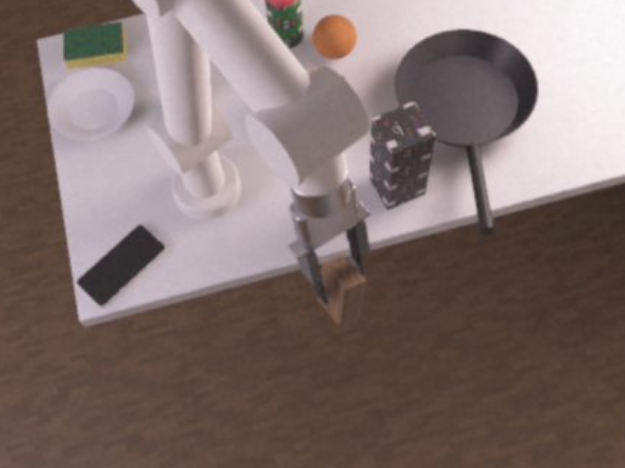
The distance from the camera to the plate at (91, 104) is 4.7ft.
Looking through the camera, the block at (342, 290) is about 3.3ft away.
The depth at pixel (401, 251) is 6.6ft.
The Euclidean distance from pixel (357, 442) to pixel (546, 213) measures 2.5ft.
The z-distance from the camera to the jar at (285, 10) is 4.5ft.
